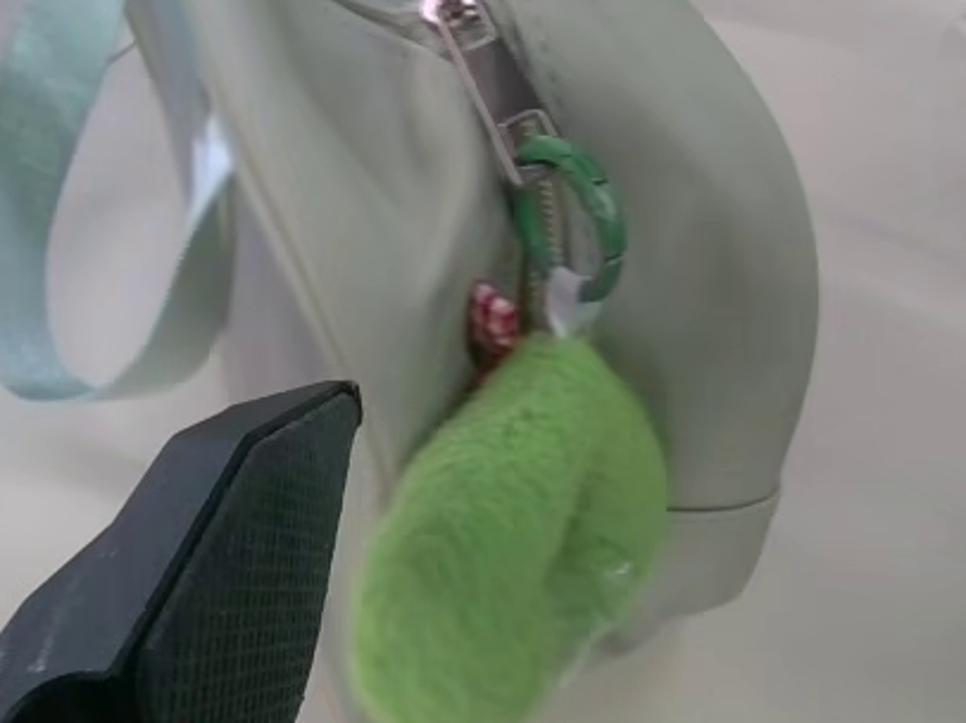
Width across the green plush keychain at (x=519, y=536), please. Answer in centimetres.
5.7 cm.
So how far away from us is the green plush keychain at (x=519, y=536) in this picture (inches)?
4.7 in.
